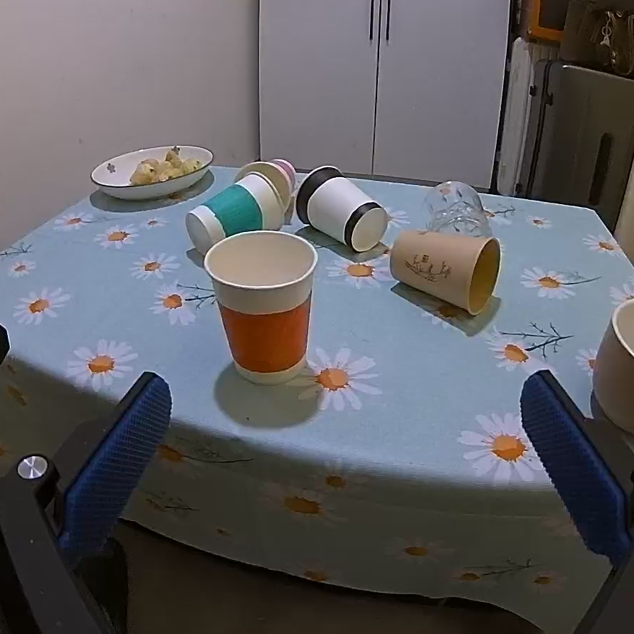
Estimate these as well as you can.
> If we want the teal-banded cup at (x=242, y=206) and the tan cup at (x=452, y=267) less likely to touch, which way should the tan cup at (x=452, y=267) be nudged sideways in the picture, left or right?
right
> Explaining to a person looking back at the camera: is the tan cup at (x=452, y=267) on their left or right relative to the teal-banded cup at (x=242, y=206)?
left
